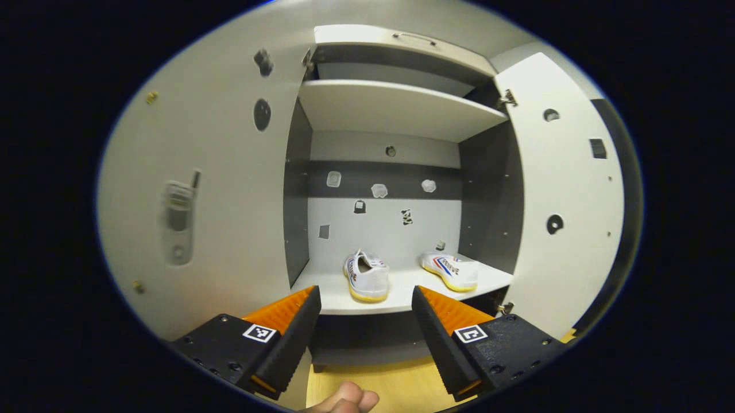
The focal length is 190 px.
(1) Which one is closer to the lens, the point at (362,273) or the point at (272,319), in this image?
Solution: point at (272,319)
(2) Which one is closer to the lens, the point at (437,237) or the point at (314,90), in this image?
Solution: point at (314,90)
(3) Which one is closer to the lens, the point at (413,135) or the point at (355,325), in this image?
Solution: point at (355,325)
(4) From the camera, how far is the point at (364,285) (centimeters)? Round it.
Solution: 29
